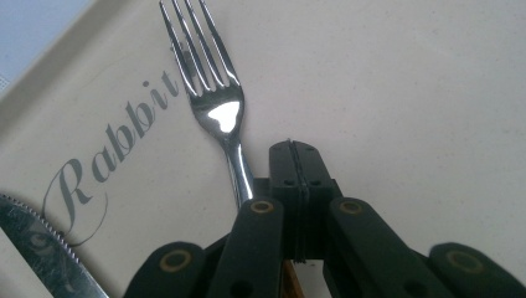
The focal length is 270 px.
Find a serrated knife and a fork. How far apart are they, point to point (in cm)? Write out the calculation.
Serrated knife: at (49, 255), depth ≈ 10.7 cm
Fork: at (216, 97), depth ≈ 12.2 cm
Offset across the image ≈ 9.2 cm
Depth offset = 12.2 - 10.7 = 1.5 cm
Straight-line distance = √(offset across the image² + depth offset²) = √(9.2² + 1.5²) = 9.3 cm
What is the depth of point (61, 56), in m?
0.12
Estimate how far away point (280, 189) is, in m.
0.08
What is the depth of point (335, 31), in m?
0.13
